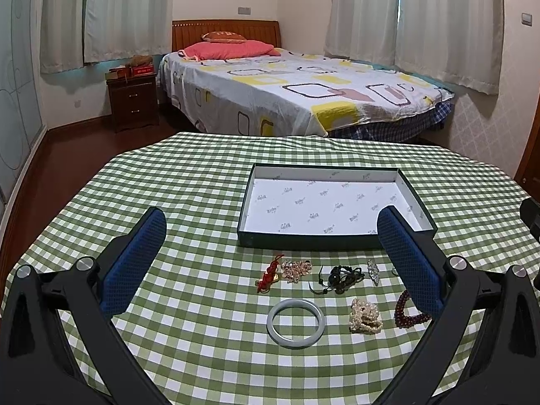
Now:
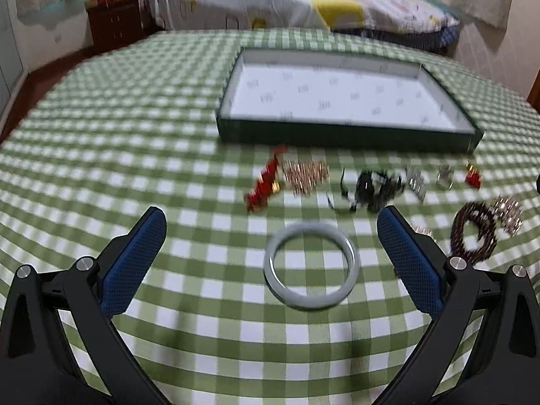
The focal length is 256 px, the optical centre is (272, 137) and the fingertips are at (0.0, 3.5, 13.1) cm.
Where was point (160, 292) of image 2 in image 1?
[203, 337]
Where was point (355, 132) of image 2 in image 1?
[333, 239]
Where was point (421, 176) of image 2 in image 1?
[377, 268]
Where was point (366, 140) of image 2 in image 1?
[341, 244]
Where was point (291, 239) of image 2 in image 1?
[284, 308]
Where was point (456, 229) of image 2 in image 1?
[399, 303]
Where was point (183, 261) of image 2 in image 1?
[217, 320]
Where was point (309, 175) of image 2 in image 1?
[298, 270]
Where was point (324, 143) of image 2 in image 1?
[311, 247]
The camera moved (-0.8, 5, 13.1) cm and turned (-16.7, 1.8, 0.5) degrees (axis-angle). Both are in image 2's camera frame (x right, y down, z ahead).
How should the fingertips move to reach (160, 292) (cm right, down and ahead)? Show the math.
Same point in image 1: (203, 337)
Lens distortion: too large to triangulate
Depth ≈ 14.1 cm
Right of the camera ≈ -7.7 cm
Down from the camera ≈ 10.8 cm
Offset = (right, down, depth) - fingertips = (-7.7, 10.8, 14.1) - (0.0, 3.5, 13.1) = (-7.7, 7.3, 1.0) cm
Is that point where the fingertips would close? no
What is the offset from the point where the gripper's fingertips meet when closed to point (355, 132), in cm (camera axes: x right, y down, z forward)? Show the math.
Same point in image 1: (333, 239)
Lens distortion: too large to triangulate
Depth ≈ 24.8 cm
Right of the camera ≈ 8.4 cm
Down from the camera ≈ -0.6 cm
Offset = (right, down, depth) - fingertips = (8.4, -0.6, 24.8) - (0.0, 3.5, 13.1) = (8.4, -4.1, 11.7) cm
Is that point where the fingertips would close? no
